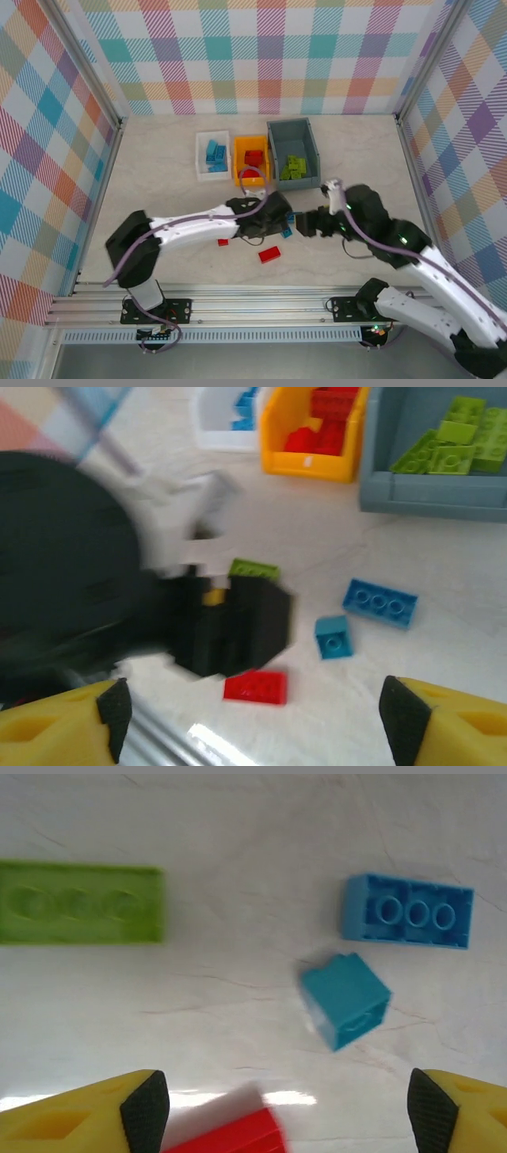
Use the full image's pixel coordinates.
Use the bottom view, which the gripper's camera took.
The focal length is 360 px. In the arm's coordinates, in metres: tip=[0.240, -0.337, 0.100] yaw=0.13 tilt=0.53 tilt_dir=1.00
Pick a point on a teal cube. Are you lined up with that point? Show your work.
Teal cube: pixel (345, 1001)
Spot straight below the gripper: (224, 1019)
Offset right in the image ≈ 0.049 m
Offset up in the image ≈ 0.010 m
Image right, in the arm's axes = (cos(yaw), sin(yaw)) = (cos(0.13), sin(0.13)) = (0.992, 0.130)
Image up, in the arm's axes = (-sin(yaw), cos(yaw)) = (-0.130, 0.992)
Move = offset right · image right + offset up · image up = 0.049 · (0.992, 0.130) + 0.010 · (-0.130, 0.992) = (0.047, 0.016) m
Target = tip + move = (0.240, -0.337) + (0.047, 0.016) = (0.287, -0.321) m
Distance to move = √(0.047² + 0.016²) = 0.050 m
Lined up (within 0.02 m)? 0.050 ≥ 0.02, so no
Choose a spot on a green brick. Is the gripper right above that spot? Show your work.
Green brick: pixel (80, 903)
Spot straight below the gripper: (224, 1019)
Offset right in the image ≈ -0.059 m
Offset up in the image ≈ 0.053 m
Image right, in the arm's axes = (cos(yaw), sin(yaw)) = (cos(0.13), sin(0.13)) = (0.992, 0.130)
Image up, in the arm's axes = (-sin(yaw), cos(yaw)) = (-0.130, 0.992)
Move = offset right · image right + offset up · image up = -0.059 · (0.992, 0.130) + 0.053 · (-0.130, 0.992) = (-0.065, 0.045) m
Target = tip + move = (0.240, -0.337) + (-0.065, 0.045) = (0.175, -0.292) m
Distance to move = √((-0.065)² + 0.045²) = 0.079 m
Lined up (within 0.02 m)? 0.079 ≥ 0.02, so no
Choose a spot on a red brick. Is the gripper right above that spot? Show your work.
Red brick: pixel (231, 1144)
Spot straight below the gripper: (224, 1019)
Offset right in the image ≈ -0.002 m
Offset up in the image ≈ -0.051 m
Image right, in the arm's axes = (cos(yaw), sin(yaw)) = (cos(0.13), sin(0.13)) = (0.992, 0.130)
Image up, in the arm's axes = (-sin(yaw), cos(yaw)) = (-0.130, 0.992)
Move = offset right · image right + offset up · image up = -0.002 · (0.992, 0.130) + (-0.051) · (-0.130, 0.992) = (0.005, -0.051) m
Target = tip + move = (0.240, -0.337) + (0.005, -0.051) = (0.245, -0.388) m
Distance to move = √(0.005² + (-0.051)²) = 0.051 m
Lined up (within 0.02 m)? 0.051 ≥ 0.02, so no
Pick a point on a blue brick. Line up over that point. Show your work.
Blue brick: pixel (409, 912)
Spot straight below the gripper: (224, 1019)
Offset right in the image ≈ 0.088 m
Offset up in the image ≈ 0.051 m
Image right, in the arm's axes = (cos(yaw), sin(yaw)) = (cos(0.13), sin(0.13)) = (0.992, 0.130)
Image up, in the arm's axes = (-sin(yaw), cos(yaw)) = (-0.130, 0.992)
Move = offset right · image right + offset up · image up = 0.088 · (0.992, 0.130) + 0.051 · (-0.130, 0.992) = (0.081, 0.062) m
Target = tip + move = (0.240, -0.337) + (0.081, 0.062) = (0.321, -0.275) m
Distance to move = √(0.081² + 0.062²) = 0.102 m
Already lined up (within 0.02 m)? 0.102 ≥ 0.02, so no
